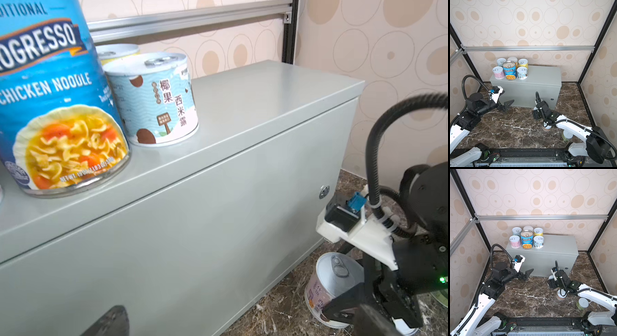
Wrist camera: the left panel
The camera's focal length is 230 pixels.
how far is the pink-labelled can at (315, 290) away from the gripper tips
283 mm
